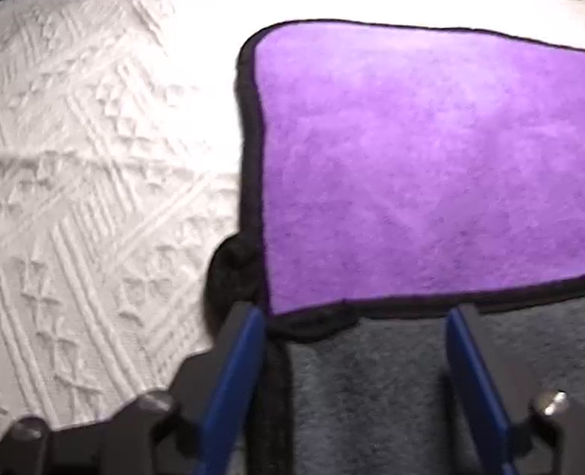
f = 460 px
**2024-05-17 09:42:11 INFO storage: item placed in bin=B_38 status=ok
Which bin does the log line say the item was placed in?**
B_38

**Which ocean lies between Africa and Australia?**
The Indian Ocean lies between Africa and Australia.

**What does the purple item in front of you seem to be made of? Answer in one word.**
Fabric

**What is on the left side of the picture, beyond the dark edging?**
A white textured cloth

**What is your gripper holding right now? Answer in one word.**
Nothing

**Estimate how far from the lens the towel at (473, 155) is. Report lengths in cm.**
19.1 cm, roughly.

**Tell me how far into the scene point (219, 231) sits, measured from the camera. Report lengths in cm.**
The camera is 16.7 cm from point (219, 231).

